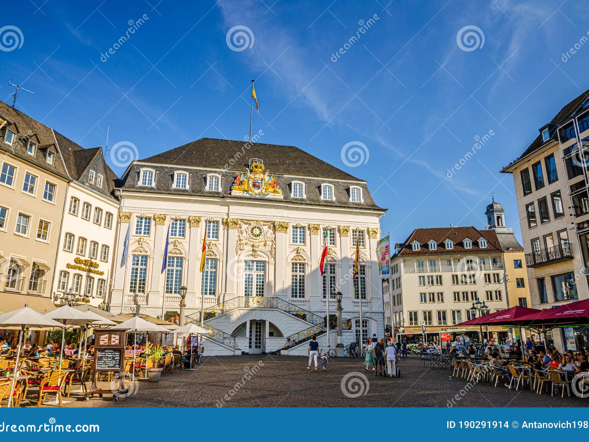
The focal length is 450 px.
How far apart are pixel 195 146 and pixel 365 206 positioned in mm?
17708

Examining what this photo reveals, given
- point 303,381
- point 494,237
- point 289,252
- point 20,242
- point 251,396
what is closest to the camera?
point 251,396

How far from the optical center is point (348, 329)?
3563 cm

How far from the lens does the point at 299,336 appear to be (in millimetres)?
33686

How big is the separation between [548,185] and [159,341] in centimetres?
3076

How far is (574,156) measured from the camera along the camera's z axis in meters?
30.4

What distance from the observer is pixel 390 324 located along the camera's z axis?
75198 millimetres

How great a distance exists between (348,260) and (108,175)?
2253 cm

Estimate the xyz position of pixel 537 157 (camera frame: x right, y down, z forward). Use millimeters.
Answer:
(18365, -4774, 33648)

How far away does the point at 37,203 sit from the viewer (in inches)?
1135

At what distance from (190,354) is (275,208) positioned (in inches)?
803

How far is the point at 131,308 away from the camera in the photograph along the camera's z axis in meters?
35.7

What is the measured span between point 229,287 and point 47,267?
13847mm

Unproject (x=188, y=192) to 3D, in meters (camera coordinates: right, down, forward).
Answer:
(-9.27, -2.46, 39.01)

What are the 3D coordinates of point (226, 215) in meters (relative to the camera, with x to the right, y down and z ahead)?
(-5.96, -0.46, 39.48)

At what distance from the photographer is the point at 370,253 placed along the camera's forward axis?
42136 millimetres

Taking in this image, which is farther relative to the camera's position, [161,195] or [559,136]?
[161,195]

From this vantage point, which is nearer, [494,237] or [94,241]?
[94,241]

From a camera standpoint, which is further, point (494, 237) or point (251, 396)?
point (494, 237)

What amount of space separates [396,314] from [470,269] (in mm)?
13338

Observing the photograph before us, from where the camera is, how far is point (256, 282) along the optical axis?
1529 inches

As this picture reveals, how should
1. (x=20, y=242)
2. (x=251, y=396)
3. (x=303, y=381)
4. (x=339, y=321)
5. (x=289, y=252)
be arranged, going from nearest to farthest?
(x=251, y=396), (x=303, y=381), (x=20, y=242), (x=339, y=321), (x=289, y=252)

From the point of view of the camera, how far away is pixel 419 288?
6384 cm
